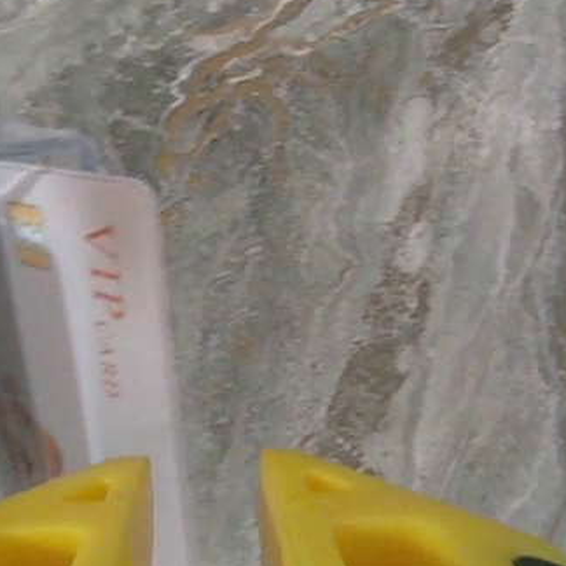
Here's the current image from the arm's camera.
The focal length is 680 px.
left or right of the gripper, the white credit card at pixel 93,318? left
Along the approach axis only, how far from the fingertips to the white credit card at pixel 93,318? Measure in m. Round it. around 0.02 m
